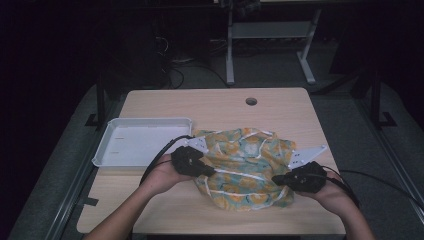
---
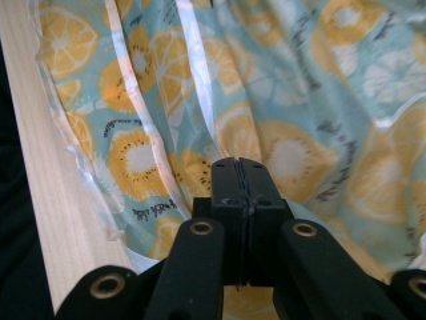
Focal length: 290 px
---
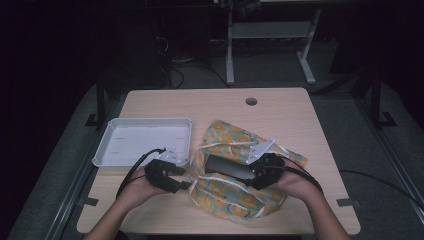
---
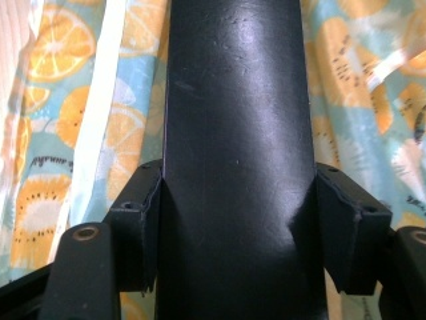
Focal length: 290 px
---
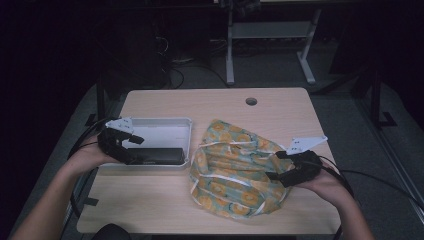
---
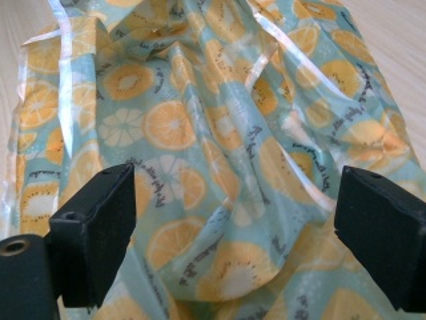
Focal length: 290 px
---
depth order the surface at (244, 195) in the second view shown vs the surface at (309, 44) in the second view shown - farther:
the surface at (309, 44) in the second view shown
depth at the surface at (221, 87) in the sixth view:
20 centimetres
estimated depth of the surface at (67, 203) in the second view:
20 centimetres
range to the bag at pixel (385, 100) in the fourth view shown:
18 centimetres
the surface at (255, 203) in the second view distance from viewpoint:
8 centimetres
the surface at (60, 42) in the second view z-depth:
19 centimetres
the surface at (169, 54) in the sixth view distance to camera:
26 centimetres
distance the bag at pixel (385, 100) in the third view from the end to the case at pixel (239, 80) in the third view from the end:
13 centimetres
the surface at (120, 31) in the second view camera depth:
19 centimetres
